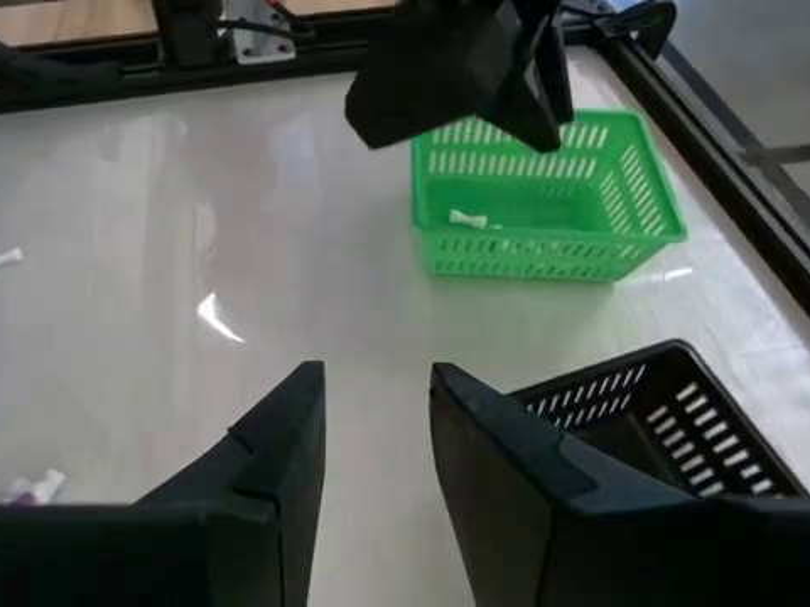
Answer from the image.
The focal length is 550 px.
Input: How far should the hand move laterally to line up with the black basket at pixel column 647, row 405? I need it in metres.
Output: 0.149 metres to the right.
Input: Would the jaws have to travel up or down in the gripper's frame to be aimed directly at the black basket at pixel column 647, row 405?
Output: The gripper should go down.
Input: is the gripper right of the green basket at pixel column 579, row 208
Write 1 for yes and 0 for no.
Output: 0
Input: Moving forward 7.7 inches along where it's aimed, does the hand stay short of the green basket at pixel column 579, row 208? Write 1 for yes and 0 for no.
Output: 1
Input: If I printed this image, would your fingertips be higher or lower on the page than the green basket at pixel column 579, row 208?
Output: In the image, the fingertips appear lower than the green basket at pixel column 579, row 208.
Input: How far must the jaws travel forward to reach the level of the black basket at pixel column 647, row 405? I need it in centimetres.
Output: 14.8 centimetres in the pointing direction.
